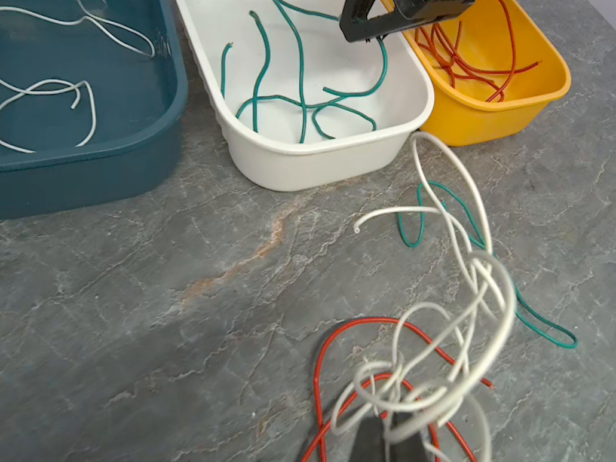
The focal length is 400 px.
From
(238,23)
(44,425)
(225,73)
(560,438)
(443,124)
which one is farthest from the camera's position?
(238,23)

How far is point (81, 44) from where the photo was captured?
0.348 metres

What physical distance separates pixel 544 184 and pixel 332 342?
0.257m

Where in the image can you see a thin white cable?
[483,274]

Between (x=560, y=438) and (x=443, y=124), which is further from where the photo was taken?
(x=443, y=124)

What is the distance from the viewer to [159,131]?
24.3cm

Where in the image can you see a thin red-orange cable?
[318,398]

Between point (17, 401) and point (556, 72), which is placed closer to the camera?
point (17, 401)

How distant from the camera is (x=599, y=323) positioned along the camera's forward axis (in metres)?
0.298

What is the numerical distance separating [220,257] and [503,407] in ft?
0.697

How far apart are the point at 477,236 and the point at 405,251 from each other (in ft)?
0.224

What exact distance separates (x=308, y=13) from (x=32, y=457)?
384 mm

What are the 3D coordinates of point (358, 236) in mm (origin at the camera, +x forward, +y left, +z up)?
(306, -41, -3)

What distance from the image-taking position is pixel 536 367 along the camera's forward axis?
274 mm

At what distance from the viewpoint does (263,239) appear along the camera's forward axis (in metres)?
0.294

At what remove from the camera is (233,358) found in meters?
0.256

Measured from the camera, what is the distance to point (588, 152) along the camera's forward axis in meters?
0.393

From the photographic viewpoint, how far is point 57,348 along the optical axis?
0.819ft

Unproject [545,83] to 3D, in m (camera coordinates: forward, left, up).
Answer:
(0.364, -0.238, 0.138)

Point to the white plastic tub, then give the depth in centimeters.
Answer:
[313,170], 28.3 centimeters
